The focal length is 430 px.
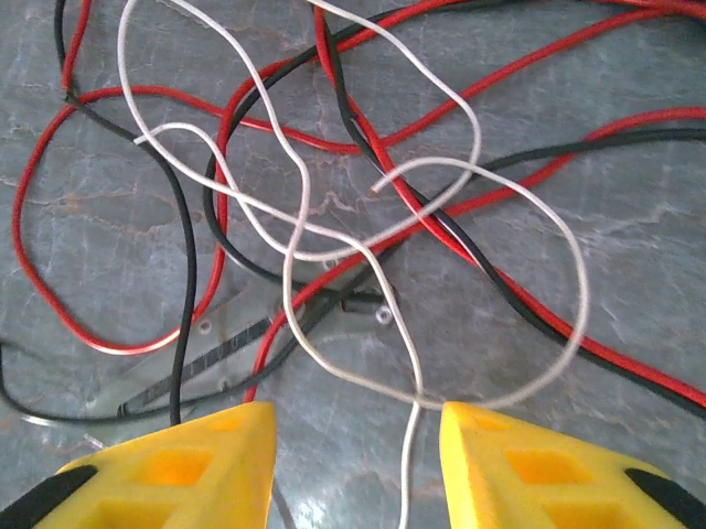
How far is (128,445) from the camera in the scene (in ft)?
0.23

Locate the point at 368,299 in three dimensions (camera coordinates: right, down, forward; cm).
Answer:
(0.4, 1.3, 14.4)

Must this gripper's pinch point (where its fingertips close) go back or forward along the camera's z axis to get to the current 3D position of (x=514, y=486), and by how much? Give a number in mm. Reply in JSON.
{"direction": "back", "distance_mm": 33}

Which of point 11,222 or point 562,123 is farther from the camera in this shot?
point 11,222

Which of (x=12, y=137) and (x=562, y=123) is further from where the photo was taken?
(x=12, y=137)

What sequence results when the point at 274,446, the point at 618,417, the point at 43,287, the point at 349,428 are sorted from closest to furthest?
the point at 274,446, the point at 618,417, the point at 349,428, the point at 43,287

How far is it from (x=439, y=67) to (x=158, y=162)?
117mm

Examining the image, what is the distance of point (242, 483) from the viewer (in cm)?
7.0

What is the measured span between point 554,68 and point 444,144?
43mm

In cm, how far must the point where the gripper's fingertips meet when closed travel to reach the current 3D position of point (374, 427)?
5.5

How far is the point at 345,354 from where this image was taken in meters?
0.15

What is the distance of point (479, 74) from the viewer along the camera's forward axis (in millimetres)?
148

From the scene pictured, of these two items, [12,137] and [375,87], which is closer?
[375,87]

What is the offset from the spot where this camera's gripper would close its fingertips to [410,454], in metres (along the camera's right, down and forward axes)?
(0.017, 0.028, 0.047)

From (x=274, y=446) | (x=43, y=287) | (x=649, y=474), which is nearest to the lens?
(x=649, y=474)

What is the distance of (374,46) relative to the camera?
16.0 centimetres

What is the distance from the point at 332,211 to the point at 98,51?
0.14 m

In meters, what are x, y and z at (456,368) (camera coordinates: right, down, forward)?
(0.032, 0.035, 0.139)

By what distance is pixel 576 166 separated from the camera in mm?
136

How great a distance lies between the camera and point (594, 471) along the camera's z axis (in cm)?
6.3

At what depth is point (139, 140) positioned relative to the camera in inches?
7.01

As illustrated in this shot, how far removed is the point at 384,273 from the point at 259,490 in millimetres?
73

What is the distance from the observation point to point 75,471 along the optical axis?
6.4 cm

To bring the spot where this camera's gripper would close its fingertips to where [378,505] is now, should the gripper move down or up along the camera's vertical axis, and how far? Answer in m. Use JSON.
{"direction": "down", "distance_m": 0.045}

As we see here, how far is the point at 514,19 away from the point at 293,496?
0.18m

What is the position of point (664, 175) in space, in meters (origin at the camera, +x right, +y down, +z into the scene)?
(0.093, -0.026, 0.129)

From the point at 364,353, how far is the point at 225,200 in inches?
2.78
